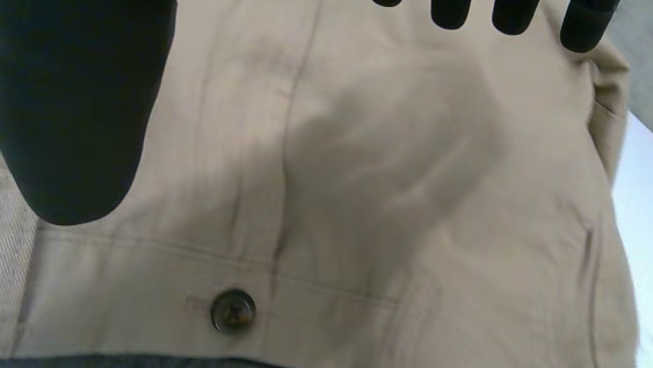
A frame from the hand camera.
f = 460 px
(1) camera to the trousers distance pls
Solution: 0.246 metres
(2) How wide is the button, for grasping purposes?
Solution: 0.017 metres
